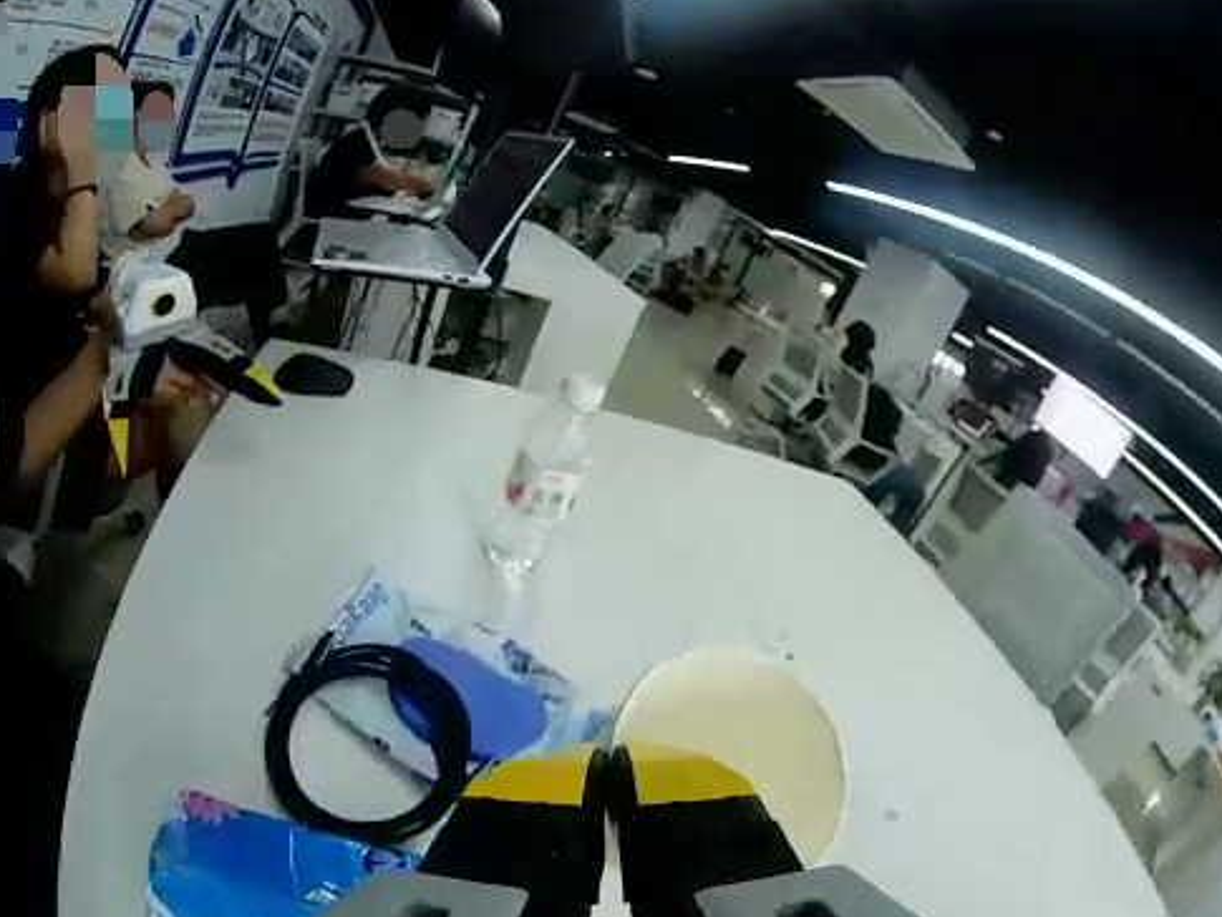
<question>If pixel size alone were used to judge real size, would that method overestimate or underestimate the laptop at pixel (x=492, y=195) relative to the blue tissue pack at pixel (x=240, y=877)?</question>
<answer>underestimate</answer>
<question>Zoomed in at the top of this image and scrolling down, which of the bottle at pixel (x=548, y=467) or the blue tissue pack comes into view first?</question>
<answer>the bottle</answer>
<question>Were both items moved onto the same ray from the camera without changing their distances, which would be the occluder, the bottle at pixel (x=548, y=467) or the blue tissue pack?</question>
<answer>the blue tissue pack</answer>
<question>If the bottle at pixel (x=548, y=467) and the blue tissue pack were swept leftward together in the camera's view, which of the bottle at pixel (x=548, y=467) or the blue tissue pack would be at the back, liable to be bumped from behind?</question>
<answer>the bottle</answer>
<question>First claim: the bottle at pixel (x=548, y=467) is closer to the camera than the laptop. Second claim: the laptop is closer to the camera than the bottle at pixel (x=548, y=467). Which should be accepted, the second claim or the first claim?</question>
<answer>the first claim</answer>
<question>Does the blue tissue pack lie within pixel columns 0 to width / 2?</question>
<answer>yes</answer>
